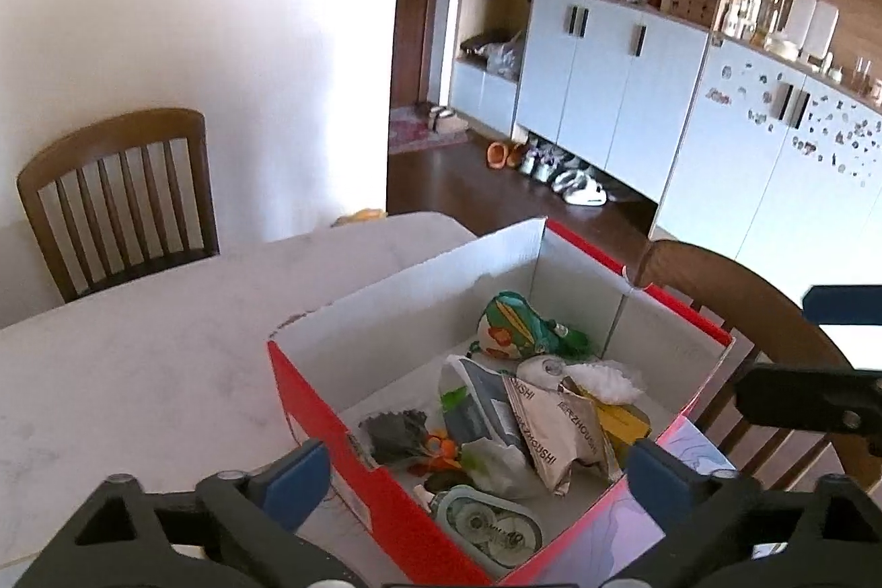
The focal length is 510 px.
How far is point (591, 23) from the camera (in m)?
1.951
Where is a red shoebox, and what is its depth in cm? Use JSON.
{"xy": [356, 357], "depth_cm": 37.8}
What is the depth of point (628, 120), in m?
2.017
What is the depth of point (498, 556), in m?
0.309
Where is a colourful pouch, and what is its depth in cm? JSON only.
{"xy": [509, 327], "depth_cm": 42.2}
